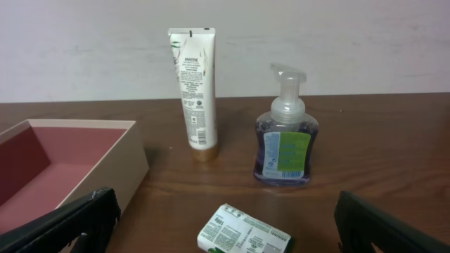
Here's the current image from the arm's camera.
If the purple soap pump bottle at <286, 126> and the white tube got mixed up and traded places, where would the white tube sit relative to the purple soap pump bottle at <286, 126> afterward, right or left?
right
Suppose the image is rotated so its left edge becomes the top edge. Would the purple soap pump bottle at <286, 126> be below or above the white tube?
below
